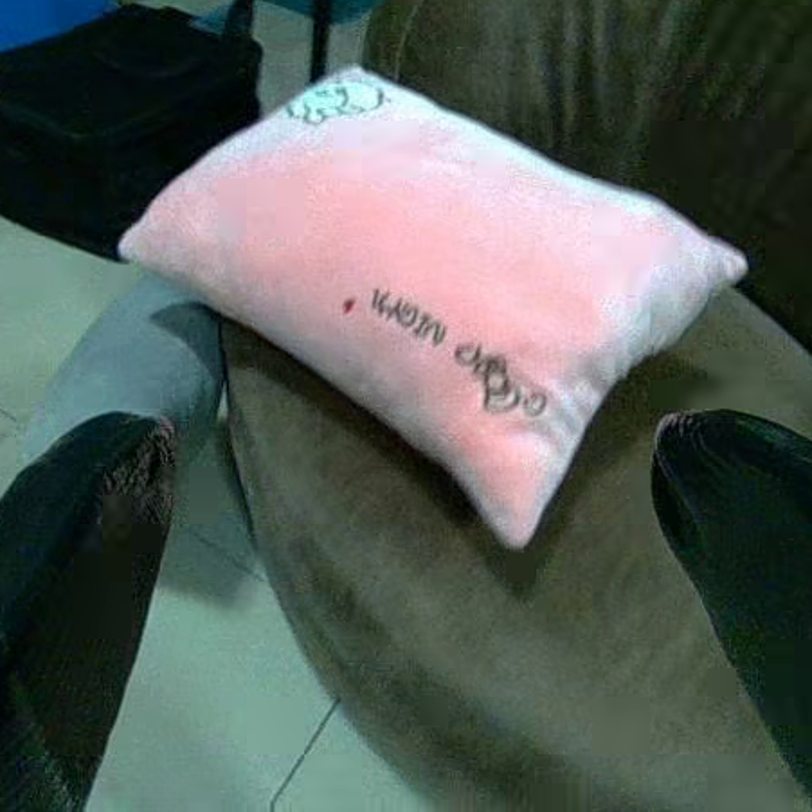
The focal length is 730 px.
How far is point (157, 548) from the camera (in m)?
0.099
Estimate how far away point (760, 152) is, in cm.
69.1
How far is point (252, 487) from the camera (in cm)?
64.0
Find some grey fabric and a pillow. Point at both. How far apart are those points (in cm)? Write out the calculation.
Grey fabric: pixel (148, 360), depth ≈ 63.4 cm
Pillow: pixel (472, 285), depth ≈ 45.2 cm
Gap across the image ≈ 26.0 cm
Depth gap = 63.4 − 45.2 = 18.2 cm
Straight-line distance = √(gap across the image² + depth gap²) = √(26.0² + 18.2²) = 31.7 cm
